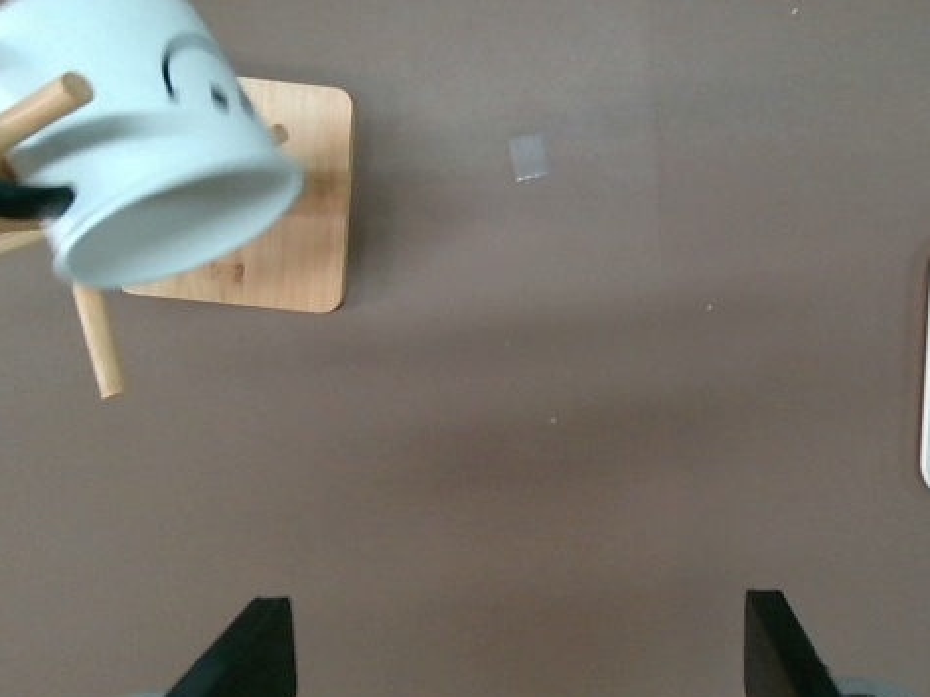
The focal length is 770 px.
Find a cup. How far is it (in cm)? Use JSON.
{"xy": [164, 174], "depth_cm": 26.2}
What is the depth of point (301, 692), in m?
0.612
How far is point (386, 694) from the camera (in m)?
0.616
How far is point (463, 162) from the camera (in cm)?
55.0
